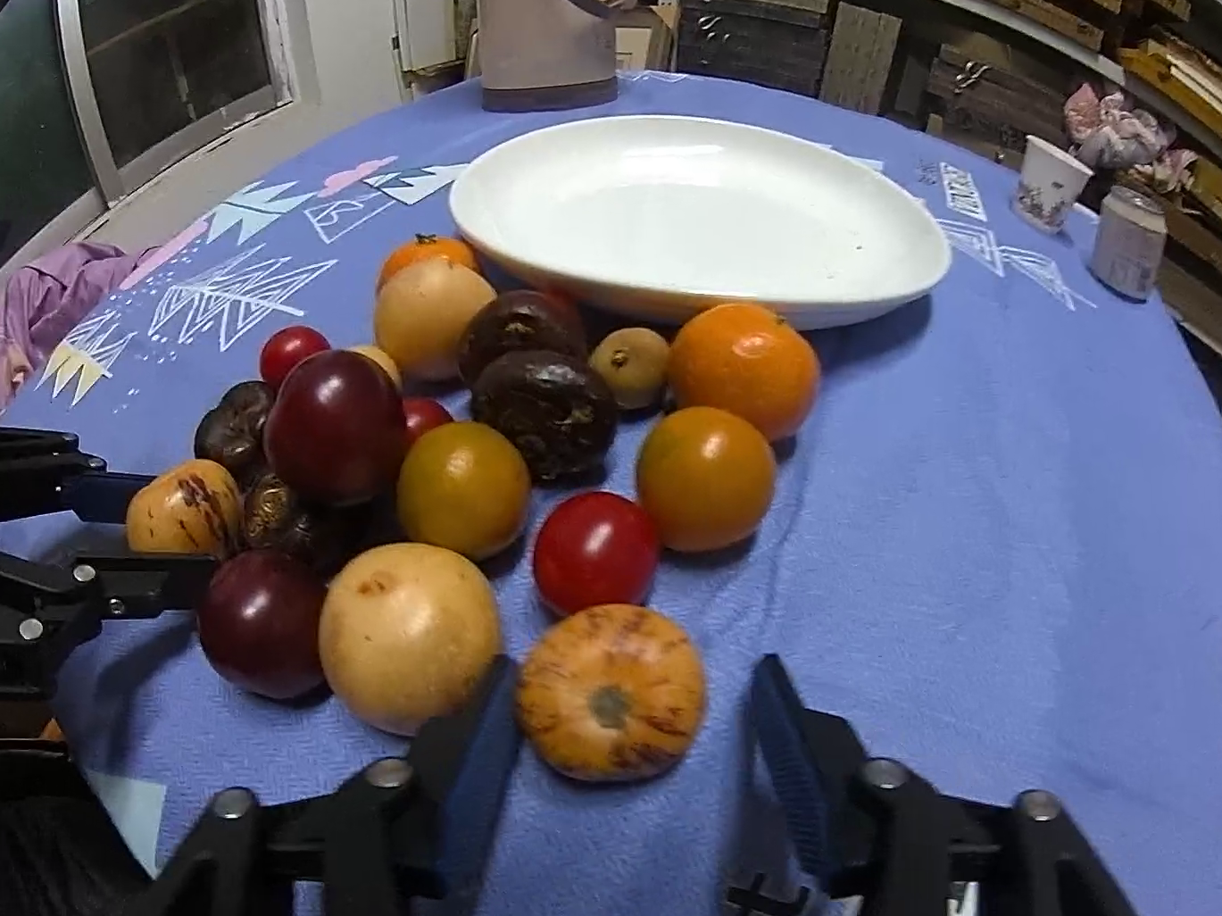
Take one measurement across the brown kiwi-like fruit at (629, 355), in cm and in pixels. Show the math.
Actual span ≈ 2.6 cm
Opposite edges: (613, 332), (659, 397)
Apparent span = √((659 - 613)² + (397 - 332)²) = 80 px
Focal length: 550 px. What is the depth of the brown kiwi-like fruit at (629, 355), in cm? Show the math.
Depth = focal length × actual span / apparent span = 550 × 2.6 / 80 = 17.9 cm
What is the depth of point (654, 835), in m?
0.110
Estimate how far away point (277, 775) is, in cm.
10.9
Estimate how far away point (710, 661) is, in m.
0.135
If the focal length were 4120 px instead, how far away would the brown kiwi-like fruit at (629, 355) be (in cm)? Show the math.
Depth = focal length × actual span / apparent span = 4120 × 2.6 / 80 = 133.9 cm
